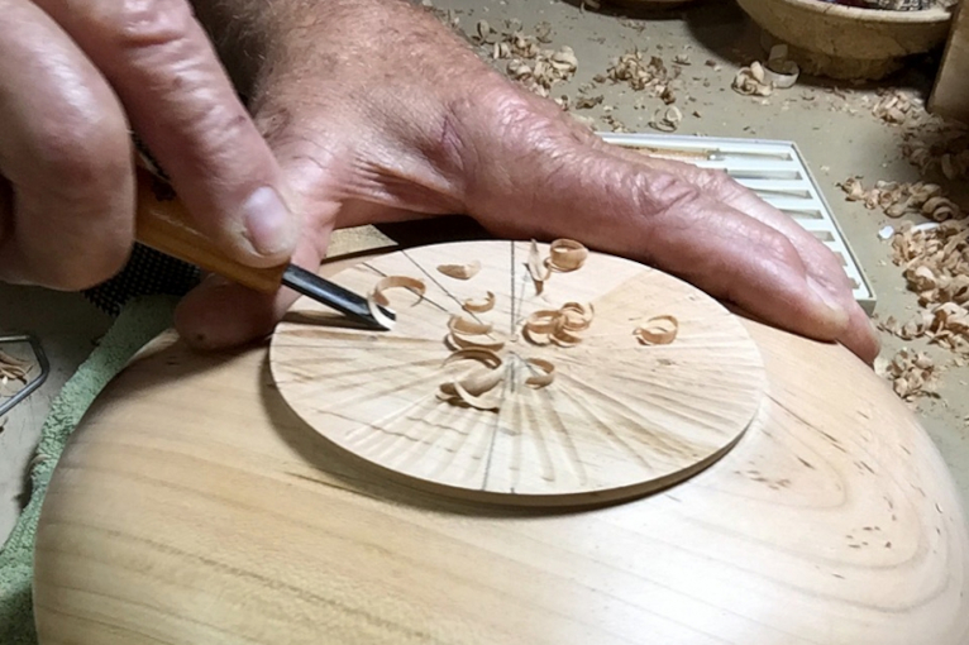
Question: So how much further back is the spot at x=668, y=214 than the carved circular disc at pixel x=533, y=426, then (inches)? Answer in JSON.
Answer: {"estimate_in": 2.7}

Question: Kindly provide the distance between the carving tool at pixel x=206, y=256 and the carved circular disc at pixel x=533, y=426. [inches] Answer in JSON.
Answer: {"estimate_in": 3.5}

Question: depth of the carving tool at pixel x=206, y=256
[inches] Answer in JSON.
Answer: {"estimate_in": 14.0}

Question: Find the distance between the spot at x=204, y=452 and the camera. [inches] Answer in JSON.
Answer: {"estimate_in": 13.5}

Question: What's nearer the camera in this picture, the spot at x=533, y=281 or the spot at x=554, y=548? Answer in JSON.
Answer: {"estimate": "spot at x=554, y=548"}

Question: How much distance lies between the spot at x=668, y=214 and the spot at x=204, y=452, point to point (inches)? Answer in JSON.
Answer: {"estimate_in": 5.7}

